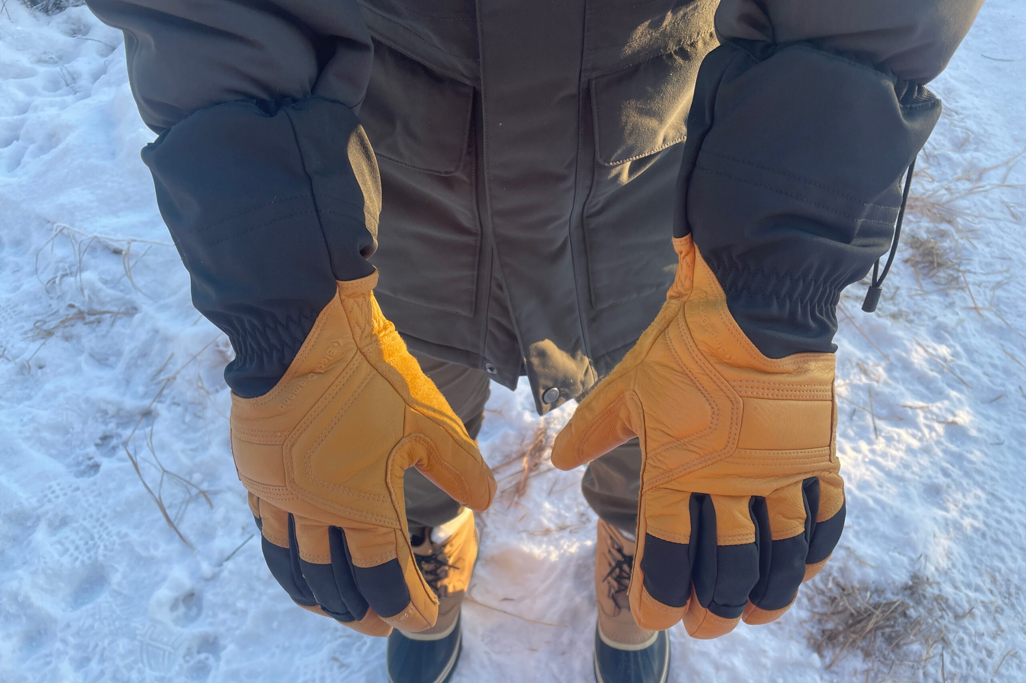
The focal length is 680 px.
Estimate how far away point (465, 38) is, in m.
0.397
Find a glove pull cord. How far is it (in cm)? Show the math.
Location: (891, 258)
Opposite edges: (868, 311), (913, 159)
Apparent size = √((913 − 868)² + (311 − 159)²) = 159 px
Actual size ≈ 10.7 cm
Depth = focal length × actual size / apparent size = 680 × 10.7 / 159 = 45.8 cm
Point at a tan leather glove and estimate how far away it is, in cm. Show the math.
Location: (718, 461)
Opposite edges: (681, 239), (746, 621)
Apparent size = √((746 − 681)² + (621 − 239)²) = 387 px
Actual size ≈ 23.1 cm
Depth = focal length × actual size / apparent size = 680 × 23.1 / 387 = 40.6 cm
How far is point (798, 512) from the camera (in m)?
0.404
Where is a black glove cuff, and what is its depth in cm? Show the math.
Location: (794, 181)
Opposite edges: (766, 354), (816, 49)
Apparent size = √((816 − 766)² + (354 − 49)²) = 309 px
Actual size ≈ 16.0 cm
Depth = focal length × actual size / apparent size = 680 × 16.0 / 309 = 35.2 cm
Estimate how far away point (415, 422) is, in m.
0.432
